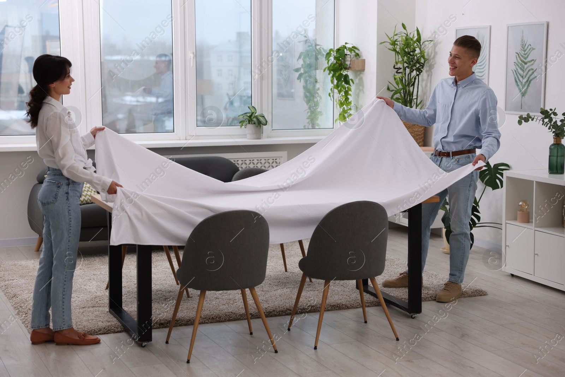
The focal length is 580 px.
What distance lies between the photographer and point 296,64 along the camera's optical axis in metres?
6.54

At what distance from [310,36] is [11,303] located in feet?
14.0

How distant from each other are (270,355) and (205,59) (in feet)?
12.9

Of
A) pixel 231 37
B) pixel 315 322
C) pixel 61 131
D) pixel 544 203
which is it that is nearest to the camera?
pixel 61 131

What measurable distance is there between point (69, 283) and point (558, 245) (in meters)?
3.12

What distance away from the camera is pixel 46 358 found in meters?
2.88

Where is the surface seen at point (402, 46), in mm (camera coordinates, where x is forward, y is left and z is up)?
(5793, -1184, 1403)

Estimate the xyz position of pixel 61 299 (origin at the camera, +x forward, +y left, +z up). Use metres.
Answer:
(3.00, 1.13, -0.57)

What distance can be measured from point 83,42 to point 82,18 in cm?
23

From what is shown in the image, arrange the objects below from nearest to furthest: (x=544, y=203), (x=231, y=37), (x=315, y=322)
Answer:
(x=315, y=322) → (x=544, y=203) → (x=231, y=37)

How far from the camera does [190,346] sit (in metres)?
2.84

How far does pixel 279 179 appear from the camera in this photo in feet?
12.3

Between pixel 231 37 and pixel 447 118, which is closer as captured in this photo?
pixel 447 118

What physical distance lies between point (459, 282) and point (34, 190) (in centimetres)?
361

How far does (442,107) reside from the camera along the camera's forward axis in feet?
12.8

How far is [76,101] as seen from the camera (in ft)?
18.4

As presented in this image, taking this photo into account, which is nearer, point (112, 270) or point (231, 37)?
point (112, 270)

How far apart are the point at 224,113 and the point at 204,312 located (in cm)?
314

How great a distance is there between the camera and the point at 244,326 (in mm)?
3371

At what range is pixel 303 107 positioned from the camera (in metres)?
6.65

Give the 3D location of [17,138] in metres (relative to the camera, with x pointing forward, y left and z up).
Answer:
(5.45, 2.47, 0.47)

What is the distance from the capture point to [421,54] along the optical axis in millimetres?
5754
